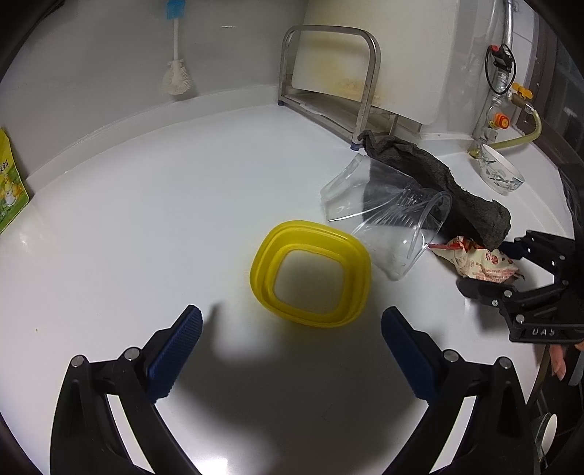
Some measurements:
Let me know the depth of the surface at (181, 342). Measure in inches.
Roughly 3.3 inches from the viewpoint.
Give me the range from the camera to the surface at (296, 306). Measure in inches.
Somewhere near 5.4 inches.
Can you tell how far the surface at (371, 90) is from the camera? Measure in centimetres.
Maybe 20.9 centimetres.
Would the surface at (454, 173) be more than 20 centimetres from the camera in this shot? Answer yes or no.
Yes
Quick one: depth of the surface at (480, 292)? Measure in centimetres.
The depth is 13.0 centimetres.
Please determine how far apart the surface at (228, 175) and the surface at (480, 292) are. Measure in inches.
That's roughly 10.3 inches.
